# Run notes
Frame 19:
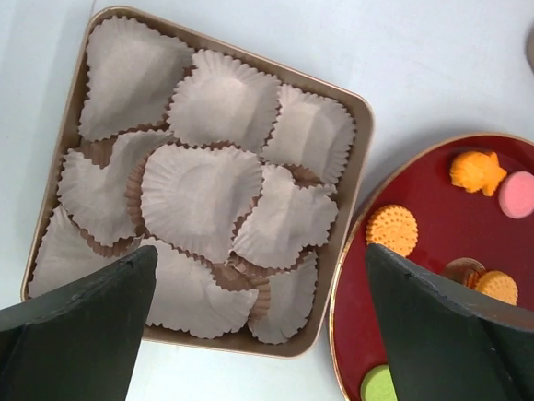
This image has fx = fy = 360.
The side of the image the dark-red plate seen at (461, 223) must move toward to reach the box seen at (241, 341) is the left.
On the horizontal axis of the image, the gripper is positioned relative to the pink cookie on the left.
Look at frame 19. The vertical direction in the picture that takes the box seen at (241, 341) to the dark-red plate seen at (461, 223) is up.
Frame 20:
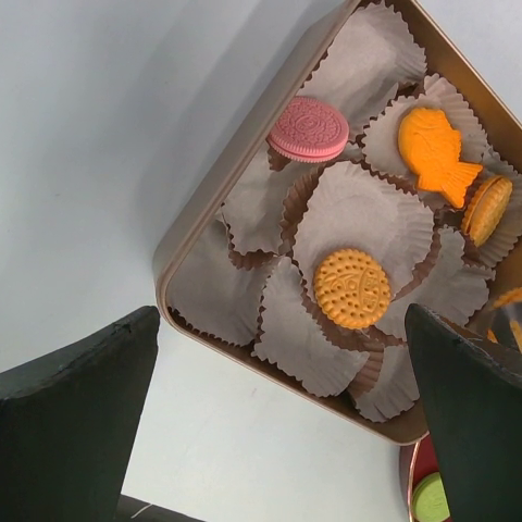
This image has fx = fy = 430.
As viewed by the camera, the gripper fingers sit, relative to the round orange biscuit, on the left.
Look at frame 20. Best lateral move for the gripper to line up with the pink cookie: right.
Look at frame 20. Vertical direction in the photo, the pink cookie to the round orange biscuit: down.
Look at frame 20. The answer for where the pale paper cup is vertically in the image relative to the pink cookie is down.
